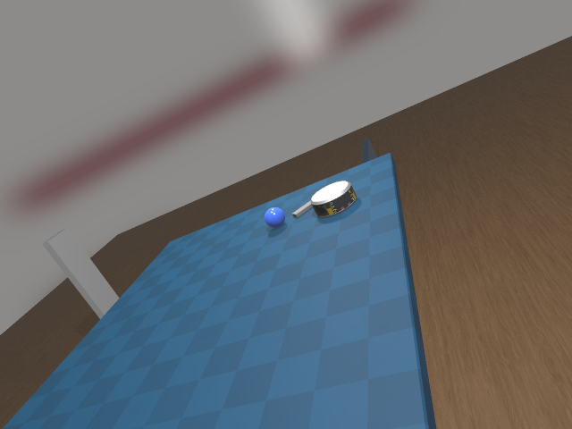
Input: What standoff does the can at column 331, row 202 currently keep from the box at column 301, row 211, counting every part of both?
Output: Roughly 3 centimeters
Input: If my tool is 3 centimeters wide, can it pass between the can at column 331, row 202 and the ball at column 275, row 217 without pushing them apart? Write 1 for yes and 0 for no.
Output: 1
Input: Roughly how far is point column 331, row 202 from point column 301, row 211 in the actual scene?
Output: Roughly 11 centimeters
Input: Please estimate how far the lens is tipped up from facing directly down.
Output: Roughly 72°
